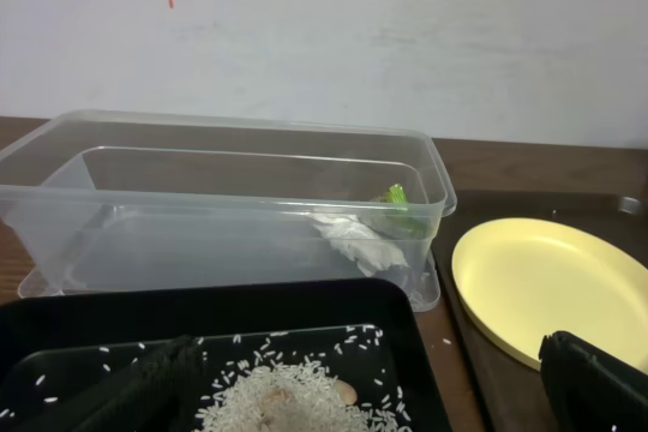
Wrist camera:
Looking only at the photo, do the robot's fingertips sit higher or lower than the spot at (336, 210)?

Lower.

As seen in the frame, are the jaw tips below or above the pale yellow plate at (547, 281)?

Below.

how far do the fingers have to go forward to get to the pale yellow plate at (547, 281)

Roughly 21.9 centimeters.

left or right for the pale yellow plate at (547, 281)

Right.

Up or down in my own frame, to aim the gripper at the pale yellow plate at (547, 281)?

Down.

